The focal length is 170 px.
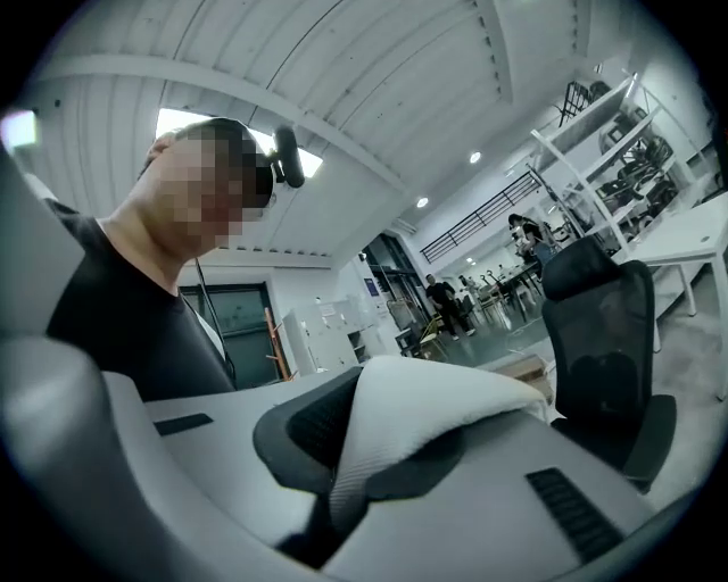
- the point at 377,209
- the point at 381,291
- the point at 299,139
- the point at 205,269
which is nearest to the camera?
the point at 299,139

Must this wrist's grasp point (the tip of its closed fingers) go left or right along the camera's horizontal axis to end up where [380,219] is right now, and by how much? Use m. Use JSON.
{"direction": "right", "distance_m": 0.274}

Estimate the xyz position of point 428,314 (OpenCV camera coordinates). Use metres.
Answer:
(1.630, 0.675, 4.128)

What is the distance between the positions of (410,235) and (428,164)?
2.51 meters

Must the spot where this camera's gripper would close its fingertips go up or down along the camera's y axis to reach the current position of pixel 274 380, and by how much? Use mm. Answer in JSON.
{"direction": "down", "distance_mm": 1252}

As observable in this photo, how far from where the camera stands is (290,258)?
2659mm

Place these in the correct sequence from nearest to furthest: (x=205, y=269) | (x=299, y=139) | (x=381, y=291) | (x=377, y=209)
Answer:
(x=299, y=139), (x=205, y=269), (x=377, y=209), (x=381, y=291)

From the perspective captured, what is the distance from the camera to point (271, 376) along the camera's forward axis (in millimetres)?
2080

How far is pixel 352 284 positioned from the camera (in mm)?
3437

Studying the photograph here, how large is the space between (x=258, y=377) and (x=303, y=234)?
2.13 meters

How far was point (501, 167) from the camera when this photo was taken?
289.1 cm

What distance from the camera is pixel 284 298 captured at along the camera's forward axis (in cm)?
245.4

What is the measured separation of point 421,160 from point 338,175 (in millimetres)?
1225

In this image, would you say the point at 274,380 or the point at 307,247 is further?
the point at 307,247

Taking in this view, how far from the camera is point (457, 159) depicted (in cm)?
217.9

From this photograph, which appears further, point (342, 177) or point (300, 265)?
point (300, 265)

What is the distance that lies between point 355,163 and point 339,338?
2132 millimetres

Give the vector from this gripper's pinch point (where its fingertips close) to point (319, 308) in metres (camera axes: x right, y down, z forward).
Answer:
(-0.563, 0.221, 2.062)

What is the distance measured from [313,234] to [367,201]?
963 millimetres

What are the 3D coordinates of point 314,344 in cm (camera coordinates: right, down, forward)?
(-56.1, 66.4, 188.6)

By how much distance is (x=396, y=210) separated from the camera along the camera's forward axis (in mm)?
2427

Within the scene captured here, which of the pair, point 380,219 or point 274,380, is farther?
point 380,219

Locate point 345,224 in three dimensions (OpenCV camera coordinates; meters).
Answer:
(-0.286, -1.004, 2.637)

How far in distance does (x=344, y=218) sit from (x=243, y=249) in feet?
5.03

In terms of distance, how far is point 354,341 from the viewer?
2433mm

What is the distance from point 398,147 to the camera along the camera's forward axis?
1729mm

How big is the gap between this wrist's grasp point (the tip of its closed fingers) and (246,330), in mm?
2725
